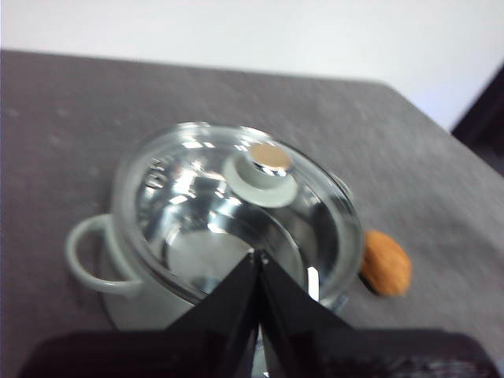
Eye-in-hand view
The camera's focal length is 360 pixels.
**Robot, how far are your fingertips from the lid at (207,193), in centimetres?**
29.5cm

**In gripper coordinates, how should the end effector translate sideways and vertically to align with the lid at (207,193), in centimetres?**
left by 5.9cm, then down by 8.0cm

